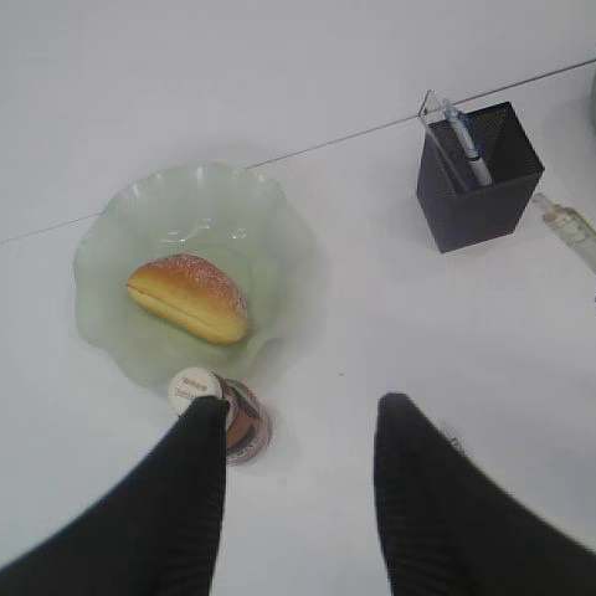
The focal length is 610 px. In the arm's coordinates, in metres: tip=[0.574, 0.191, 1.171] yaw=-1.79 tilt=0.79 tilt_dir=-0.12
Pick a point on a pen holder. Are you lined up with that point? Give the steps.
Pen holder: at (465, 216)
Going straight down, the gripper lands at: (341, 524)
Offset right in the picture ≈ 0.111 m
Offset up in the picture ≈ 0.237 m
Picture right, in the arm's axes = (cos(yaw), sin(yaw)) = (cos(-1.79), sin(-1.79)) = (-0.217, -0.976)
Picture up, in the arm's axes = (-sin(yaw), cos(yaw)) = (0.976, -0.217)
Move = offset right · picture right + offset up · picture up = 0.111 · (-0.217, -0.976) + 0.237 · (0.976, -0.217) = (0.207, -0.160) m
Target = tip + move = (0.574, 0.191) + (0.207, -0.160) = (0.781, 0.031) m
Length of the move = √(0.207² + (-0.160)²) = 0.262 m
Lined up (within 0.02 m)? 0.262 ≥ 0.02, so no
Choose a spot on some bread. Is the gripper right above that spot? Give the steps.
Bread: at (183, 288)
Going straight down, the gripper lands at: (341, 524)
Offset right in the picture ≈ -0.128 m
Offset up in the picture ≈ 0.183 m
Picture right, in the arm's axes = (cos(yaw), sin(yaw)) = (cos(-1.79), sin(-1.79)) = (-0.217, -0.976)
Picture up, in the arm's axes = (-sin(yaw), cos(yaw)) = (0.976, -0.217)
Move = offset right · picture right + offset up · picture up = -0.128 · (-0.217, -0.976) + 0.183 · (0.976, -0.217) = (0.206, 0.085) m
Target = tip + move = (0.574, 0.191) + (0.206, 0.085) = (0.780, 0.276) m
Length of the move = √(0.206² + 0.085²) = 0.223 m
Lined up (within 0.02 m)? 0.223 ≥ 0.02, so no
